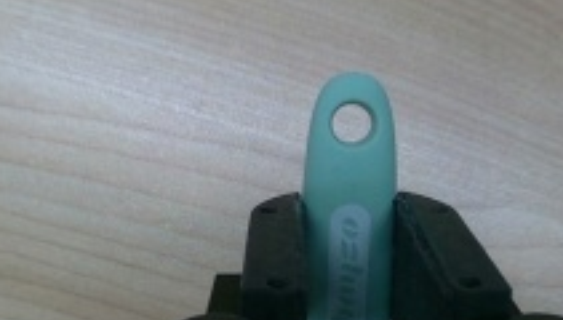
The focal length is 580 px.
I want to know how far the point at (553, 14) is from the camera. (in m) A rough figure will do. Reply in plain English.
The camera is 0.15 metres from the point at (553, 14).
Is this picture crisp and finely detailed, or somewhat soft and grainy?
It is somewhat soft and grainy.
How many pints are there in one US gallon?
8 pints
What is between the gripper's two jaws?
A teal handle with a hole
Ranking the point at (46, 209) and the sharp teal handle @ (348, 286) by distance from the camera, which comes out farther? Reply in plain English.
The point at (46, 209) is farther.
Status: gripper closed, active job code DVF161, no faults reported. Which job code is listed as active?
DVF161
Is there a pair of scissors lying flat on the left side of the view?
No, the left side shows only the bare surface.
